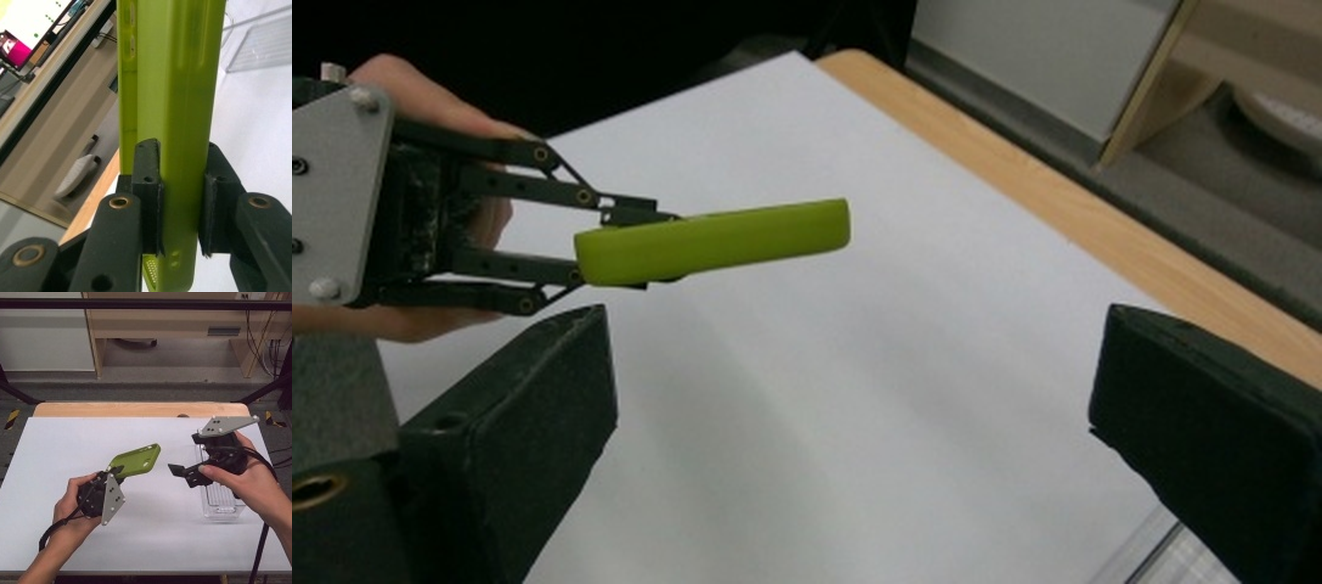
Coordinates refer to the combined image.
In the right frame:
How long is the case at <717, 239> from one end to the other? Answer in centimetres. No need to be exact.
7 cm.
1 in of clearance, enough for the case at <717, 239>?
Yes.
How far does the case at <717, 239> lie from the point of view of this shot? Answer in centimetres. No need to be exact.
13 cm.
